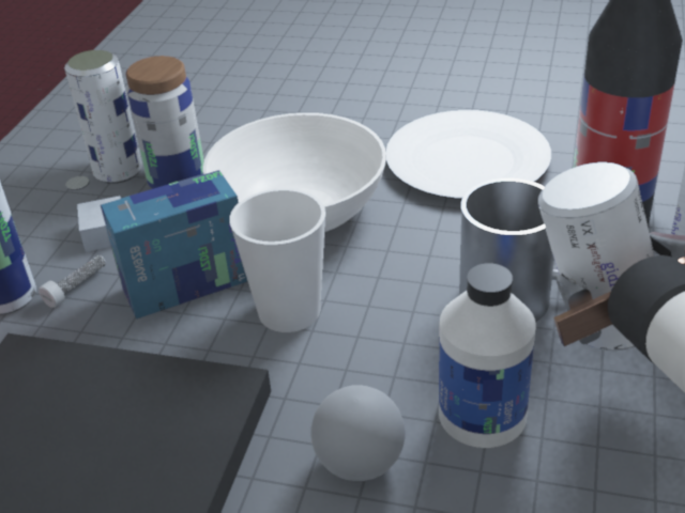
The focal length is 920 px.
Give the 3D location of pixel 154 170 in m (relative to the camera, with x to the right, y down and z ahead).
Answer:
(-0.193, -0.088, 0.945)

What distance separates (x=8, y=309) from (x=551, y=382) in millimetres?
476

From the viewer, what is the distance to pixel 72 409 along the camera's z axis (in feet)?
2.287

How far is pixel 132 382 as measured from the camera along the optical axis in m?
0.717

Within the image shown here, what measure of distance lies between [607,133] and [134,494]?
1.601 feet

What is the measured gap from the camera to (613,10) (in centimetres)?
75.2

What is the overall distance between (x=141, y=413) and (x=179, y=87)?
0.354 metres

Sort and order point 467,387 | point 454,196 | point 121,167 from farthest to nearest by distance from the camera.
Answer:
point 121,167, point 454,196, point 467,387

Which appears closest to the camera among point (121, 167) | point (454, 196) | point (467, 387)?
point (467, 387)

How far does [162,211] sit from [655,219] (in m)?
0.464

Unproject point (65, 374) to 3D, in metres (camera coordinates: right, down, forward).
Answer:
(-0.218, 0.093, 0.727)

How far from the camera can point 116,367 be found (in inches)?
28.77

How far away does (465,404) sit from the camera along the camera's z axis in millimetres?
657

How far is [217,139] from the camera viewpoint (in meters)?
1.050

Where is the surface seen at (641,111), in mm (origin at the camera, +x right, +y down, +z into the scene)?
(251, -122, 777)

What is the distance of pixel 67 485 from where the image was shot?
0.641 meters

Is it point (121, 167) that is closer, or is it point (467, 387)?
point (467, 387)

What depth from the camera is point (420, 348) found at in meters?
0.764

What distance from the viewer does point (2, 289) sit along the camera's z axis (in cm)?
80.9

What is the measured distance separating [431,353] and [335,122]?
0.300 meters

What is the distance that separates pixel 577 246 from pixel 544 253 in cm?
12.1
